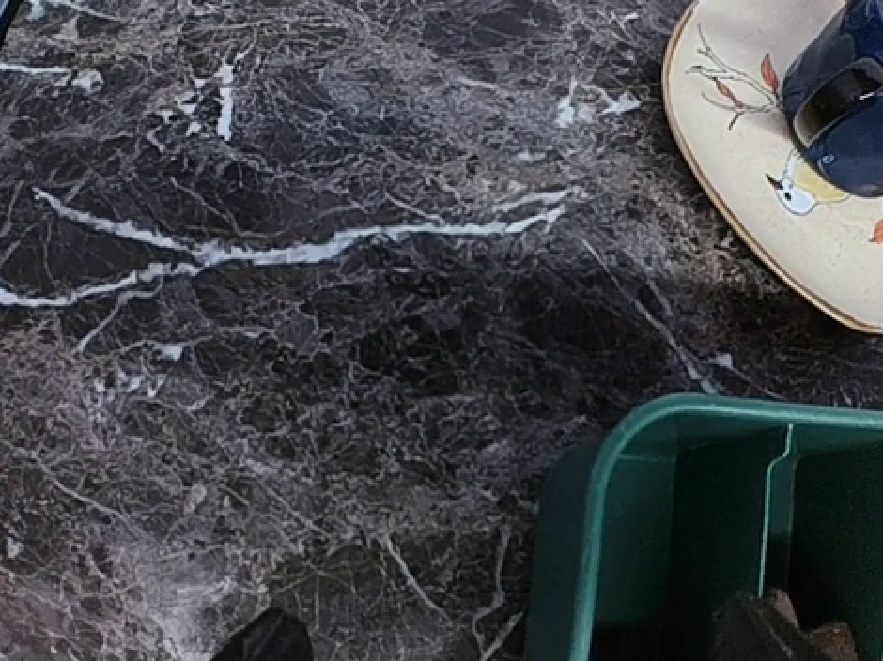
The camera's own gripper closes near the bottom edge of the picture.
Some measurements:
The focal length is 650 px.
How far forward along the gripper's pointing direction does the pale patterned plate at (882,263) sit relative to the gripper's fingertips? Report lengths in cm.

20.2 centimetres from the fingertips.

whats the distance gripper tips -> the green tray at (714,498)
Report lengths in cm.

The green tray at (714,498) is 13.5 centimetres away.

Which direction, left or right, aligns the end effector with the pale patterned plate at (882,263)?

I'm going with right.

